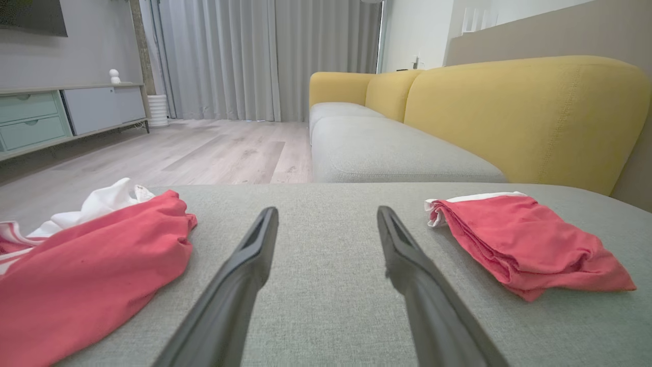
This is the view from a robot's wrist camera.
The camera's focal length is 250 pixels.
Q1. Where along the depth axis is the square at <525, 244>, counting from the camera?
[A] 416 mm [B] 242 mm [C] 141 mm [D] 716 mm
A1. B

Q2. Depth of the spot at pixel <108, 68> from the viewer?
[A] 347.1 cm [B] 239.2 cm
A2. B

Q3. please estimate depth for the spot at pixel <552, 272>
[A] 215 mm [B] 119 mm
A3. A

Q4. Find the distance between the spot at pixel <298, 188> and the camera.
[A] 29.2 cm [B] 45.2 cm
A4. B

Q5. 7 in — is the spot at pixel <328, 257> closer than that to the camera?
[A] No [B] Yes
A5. A

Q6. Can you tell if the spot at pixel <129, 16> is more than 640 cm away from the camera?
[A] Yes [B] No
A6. B

